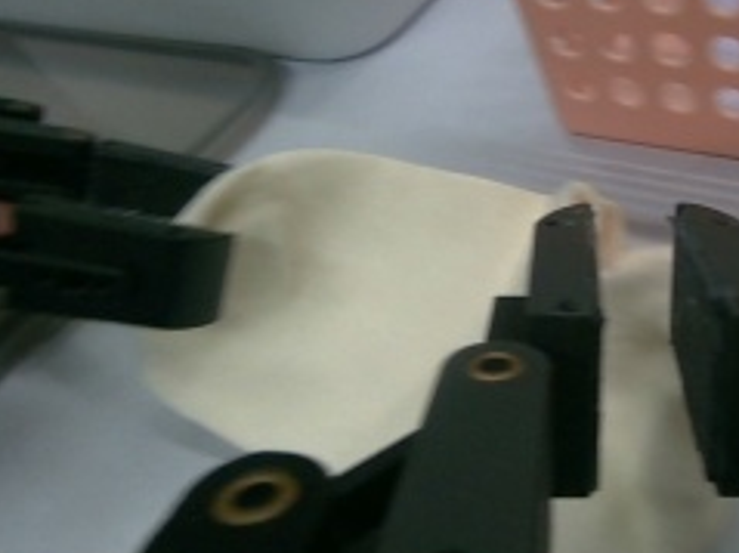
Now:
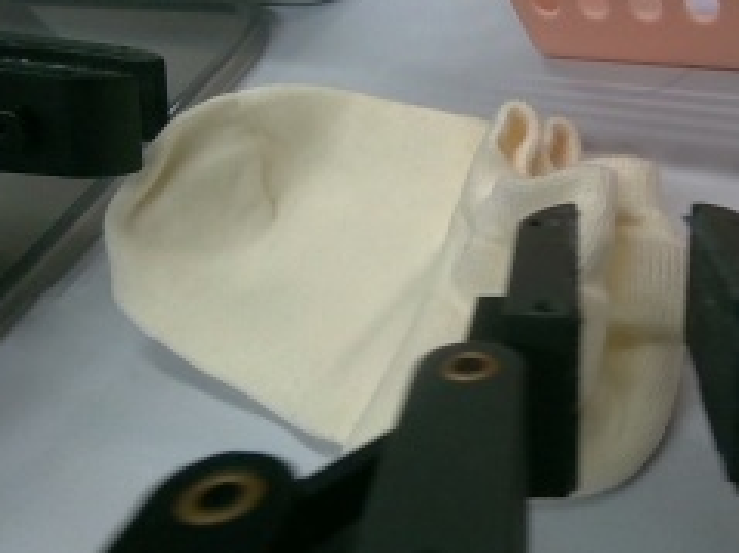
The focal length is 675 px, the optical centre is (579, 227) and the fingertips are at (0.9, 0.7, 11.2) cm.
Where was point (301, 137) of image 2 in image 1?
[326, 202]
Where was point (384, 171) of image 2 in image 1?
[418, 239]
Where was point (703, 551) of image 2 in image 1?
out of view
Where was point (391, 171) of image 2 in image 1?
[424, 240]
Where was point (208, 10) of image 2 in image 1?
[219, 60]
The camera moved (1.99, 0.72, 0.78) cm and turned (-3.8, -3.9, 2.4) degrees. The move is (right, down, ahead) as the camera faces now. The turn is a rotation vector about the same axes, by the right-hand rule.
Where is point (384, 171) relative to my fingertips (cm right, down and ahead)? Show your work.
Match in image 1: (418, 239)
Lens distortion: small
Corrected for the turn = (418, 239) rotated by (3.8, 3.9, -2.4) degrees = (465, 200)
Shift in x = 465 − 384 = 81 px
Pixels from centre = 465 − 579 = -114 px
Depth = (focal length × move right − pixels from centre × move ahead) / shift = (675 × 1.99 − (-114) × 0.78) / 81 = (1343.25 − (-88.92)) / 81 = 1432.17 / 81 = 17.7 cm
Right of the camera = (x − centre x) × depth / focal length = (384 − 579) × 17.7 / 675 = -5.1 cm
Down from the camera = (y − centre y) × depth / focal length = (171 − 227) × 17.7 / 675 = -1.5 cm
Offset = (right, down, depth) − fingertips = (-5.1, -1.5, 17.7) − (0.9, 0.7, 11.2) = (-6.0, -2.2, 6.5) cm
Between the fingers? no
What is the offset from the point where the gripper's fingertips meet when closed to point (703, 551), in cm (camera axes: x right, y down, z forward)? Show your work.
Match in image 1: out of view, so can't triangulate
Estimated depth ≈ 10.9 cm
Right of the camera = (x − centre x) × depth / focal length = (703 − 579) × 10.9 / 675 = 2.0 cm
Down from the camera = (y − centre y) × depth / focal length = (551 − 227) × 10.9 / 675 = 5.2 cm
Offset = (right, down, depth) − fingertips = (2.0, 5.2, 10.9) − (0.9, 0.7, 11.2) = (1.1, 4.5, -0.3) cm
Between the fingers? no
